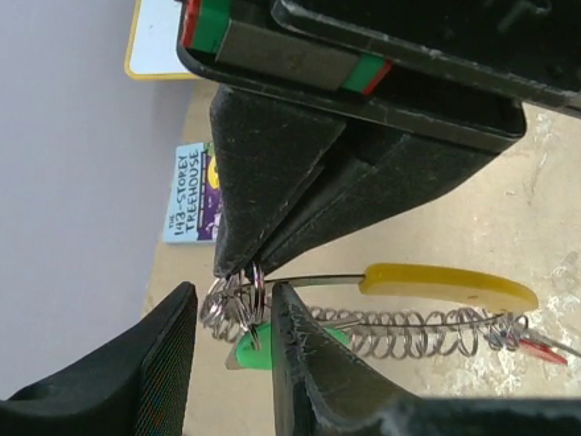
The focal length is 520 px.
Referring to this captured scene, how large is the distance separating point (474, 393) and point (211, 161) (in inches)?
15.45

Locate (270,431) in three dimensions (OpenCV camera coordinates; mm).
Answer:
(-20, 203, 490)

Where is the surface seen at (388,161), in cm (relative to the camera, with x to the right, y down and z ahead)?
(1.8, -1.0, 9.4)

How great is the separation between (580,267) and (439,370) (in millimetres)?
130

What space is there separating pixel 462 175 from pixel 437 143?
0.012 metres

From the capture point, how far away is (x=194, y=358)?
1.898 ft

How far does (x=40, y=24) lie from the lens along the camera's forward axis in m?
0.588

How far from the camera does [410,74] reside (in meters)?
0.083

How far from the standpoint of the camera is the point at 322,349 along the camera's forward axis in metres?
0.098

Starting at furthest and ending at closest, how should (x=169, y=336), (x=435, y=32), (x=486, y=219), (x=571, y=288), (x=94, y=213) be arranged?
(x=94, y=213), (x=486, y=219), (x=571, y=288), (x=169, y=336), (x=435, y=32)

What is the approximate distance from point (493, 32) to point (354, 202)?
0.043 metres

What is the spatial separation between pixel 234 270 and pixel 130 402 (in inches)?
2.91

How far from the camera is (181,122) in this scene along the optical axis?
74.6cm

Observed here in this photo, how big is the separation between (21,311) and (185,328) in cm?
52.0

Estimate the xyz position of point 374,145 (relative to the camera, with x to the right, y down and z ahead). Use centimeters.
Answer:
(1.5, -1.3, 9.5)

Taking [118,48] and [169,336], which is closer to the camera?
[169,336]

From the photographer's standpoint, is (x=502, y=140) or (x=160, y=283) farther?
(x=160, y=283)

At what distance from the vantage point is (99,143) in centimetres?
64.1

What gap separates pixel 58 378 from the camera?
0.080 m

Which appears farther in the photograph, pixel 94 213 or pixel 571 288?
pixel 94 213

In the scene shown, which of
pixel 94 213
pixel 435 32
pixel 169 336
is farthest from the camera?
pixel 94 213

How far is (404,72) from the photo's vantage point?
0.083 meters

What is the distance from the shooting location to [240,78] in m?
0.073
